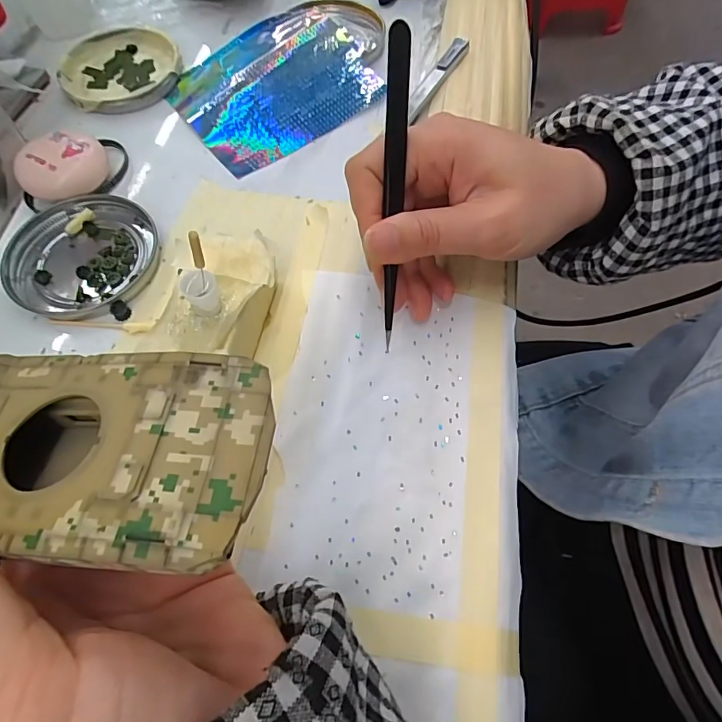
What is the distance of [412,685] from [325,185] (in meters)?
0.253

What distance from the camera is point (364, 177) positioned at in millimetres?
195

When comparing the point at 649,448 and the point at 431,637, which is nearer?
the point at 431,637

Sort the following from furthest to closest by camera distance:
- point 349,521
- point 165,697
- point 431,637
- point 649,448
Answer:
point 649,448, point 349,521, point 431,637, point 165,697

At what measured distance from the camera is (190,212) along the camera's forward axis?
271 millimetres

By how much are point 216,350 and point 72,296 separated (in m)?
0.112

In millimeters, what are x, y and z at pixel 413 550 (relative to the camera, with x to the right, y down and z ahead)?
(21, 77, 188)

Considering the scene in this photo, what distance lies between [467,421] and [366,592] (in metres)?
0.084

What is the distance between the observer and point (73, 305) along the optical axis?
0.241 m

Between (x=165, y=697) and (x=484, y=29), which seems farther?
(x=484, y=29)

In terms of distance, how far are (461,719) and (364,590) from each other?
2.09 inches

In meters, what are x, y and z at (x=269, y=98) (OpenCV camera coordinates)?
(-0.060, -0.173, 0.303)

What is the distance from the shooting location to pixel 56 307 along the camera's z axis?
242 millimetres

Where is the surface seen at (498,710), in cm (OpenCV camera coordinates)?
(5.0, 12.6, 16.5)

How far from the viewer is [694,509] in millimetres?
201

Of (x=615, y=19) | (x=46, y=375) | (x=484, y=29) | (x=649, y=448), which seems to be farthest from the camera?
(x=615, y=19)

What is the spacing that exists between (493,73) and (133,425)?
0.331 m

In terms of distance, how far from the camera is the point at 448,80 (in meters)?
0.306

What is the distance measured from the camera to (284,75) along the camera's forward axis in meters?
0.308

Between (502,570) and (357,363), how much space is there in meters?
0.110

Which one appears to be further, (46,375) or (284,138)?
(284,138)

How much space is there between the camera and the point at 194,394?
111 millimetres

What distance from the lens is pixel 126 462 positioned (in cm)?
10.1
